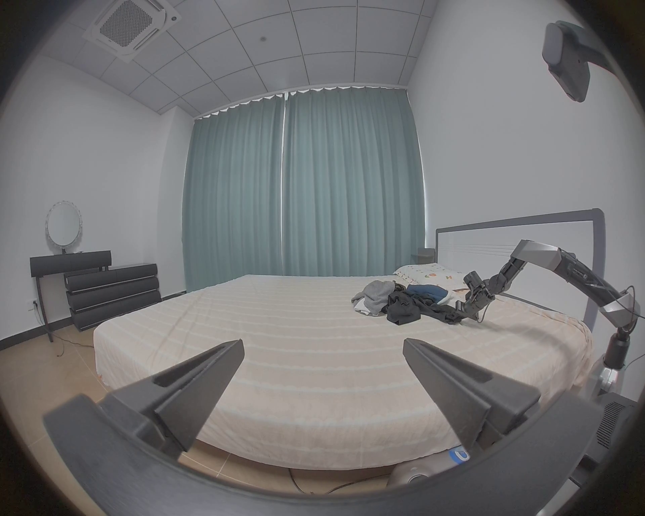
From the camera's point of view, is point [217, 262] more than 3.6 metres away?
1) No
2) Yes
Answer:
1
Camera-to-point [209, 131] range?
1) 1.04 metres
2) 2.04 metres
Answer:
2
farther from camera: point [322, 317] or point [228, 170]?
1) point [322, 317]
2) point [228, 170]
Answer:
2
